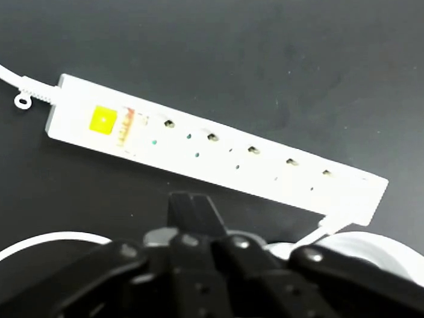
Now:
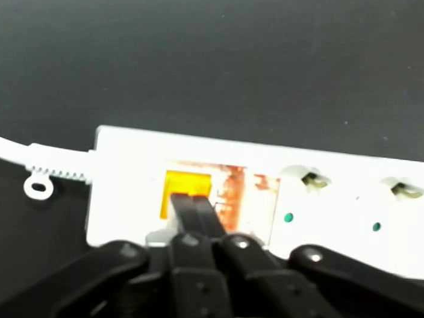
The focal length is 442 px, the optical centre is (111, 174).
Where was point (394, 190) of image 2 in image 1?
[208, 137]
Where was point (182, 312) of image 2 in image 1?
on the gripper
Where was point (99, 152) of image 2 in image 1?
[62, 89]
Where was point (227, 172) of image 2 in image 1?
[126, 111]
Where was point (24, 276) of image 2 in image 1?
[3, 152]
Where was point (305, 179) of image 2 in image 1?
[165, 123]
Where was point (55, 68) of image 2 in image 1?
[43, 35]
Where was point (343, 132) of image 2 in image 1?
[193, 103]
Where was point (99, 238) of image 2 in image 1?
[54, 135]
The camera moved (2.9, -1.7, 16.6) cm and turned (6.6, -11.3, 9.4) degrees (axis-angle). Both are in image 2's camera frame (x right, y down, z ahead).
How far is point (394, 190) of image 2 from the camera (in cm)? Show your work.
In image 1: (208, 137)
Lens distortion: small
Without the rotation = (208, 137) rotated by (-6.6, 11.3, -9.4) degrees = (300, 163)
Shift in x = 300 - 394 = -94 px
Pixels from centre = 300 - 111 = 189 px
Depth = (focal length * move right - pixels from centre * move ahead) / shift = (442 * 2.9 - 189 * 16.6) / (-94) = (1281.8 - 3137.4) / (-94) = -1855.6 / (-94) = 19.7 cm
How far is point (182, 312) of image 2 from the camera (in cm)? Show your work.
In image 1: it moves with the camera, so can't triangulate
Estimated depth: about 9.0 cm
